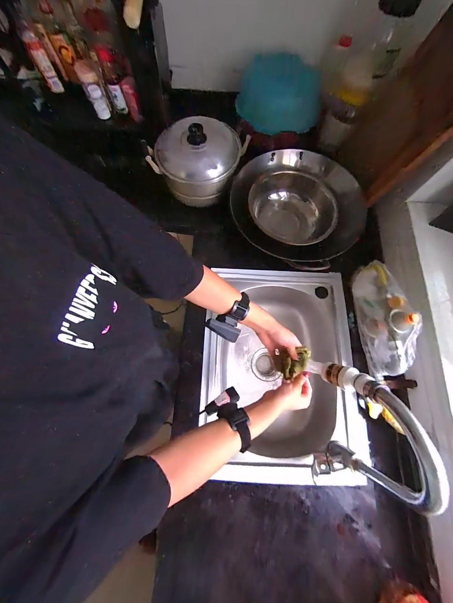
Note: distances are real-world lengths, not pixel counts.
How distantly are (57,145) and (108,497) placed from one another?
80.8 centimetres

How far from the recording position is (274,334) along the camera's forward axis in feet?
1.596

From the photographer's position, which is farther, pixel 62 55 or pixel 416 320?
pixel 62 55

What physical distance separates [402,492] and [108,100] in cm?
116.1

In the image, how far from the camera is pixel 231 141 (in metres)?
0.639

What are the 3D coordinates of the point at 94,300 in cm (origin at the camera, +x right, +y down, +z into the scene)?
(-14.1, -0.1, 24.2)

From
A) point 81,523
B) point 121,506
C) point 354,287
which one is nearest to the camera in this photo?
point 81,523

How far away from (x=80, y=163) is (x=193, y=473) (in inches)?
32.22

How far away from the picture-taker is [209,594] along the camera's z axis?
0.686m

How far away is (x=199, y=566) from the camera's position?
0.760 metres

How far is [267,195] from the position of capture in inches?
28.64

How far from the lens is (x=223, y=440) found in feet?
1.177

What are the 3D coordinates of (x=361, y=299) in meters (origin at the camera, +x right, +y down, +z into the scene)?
(0.351, -0.006, 0.589)

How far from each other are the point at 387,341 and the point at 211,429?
43.2 centimetres

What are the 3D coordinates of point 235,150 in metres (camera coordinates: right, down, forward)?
(0.025, -0.418, 0.627)

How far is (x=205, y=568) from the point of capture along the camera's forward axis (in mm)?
752

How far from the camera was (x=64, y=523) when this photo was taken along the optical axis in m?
0.241

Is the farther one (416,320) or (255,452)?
(255,452)

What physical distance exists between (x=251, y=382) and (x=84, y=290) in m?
0.639

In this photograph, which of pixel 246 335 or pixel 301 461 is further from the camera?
pixel 246 335

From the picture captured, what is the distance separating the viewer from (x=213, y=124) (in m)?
0.646

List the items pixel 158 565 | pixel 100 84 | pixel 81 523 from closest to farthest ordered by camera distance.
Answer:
pixel 81 523
pixel 100 84
pixel 158 565

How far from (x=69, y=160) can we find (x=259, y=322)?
70.2 centimetres
